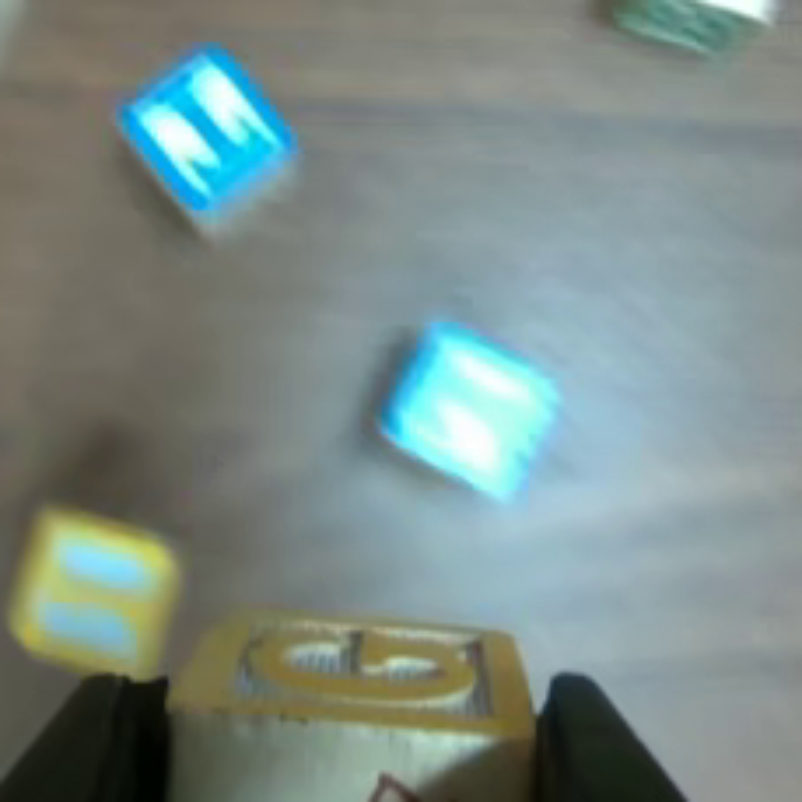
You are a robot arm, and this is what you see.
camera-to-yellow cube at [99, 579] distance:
25.8 centimeters
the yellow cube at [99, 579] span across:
3.6 centimeters
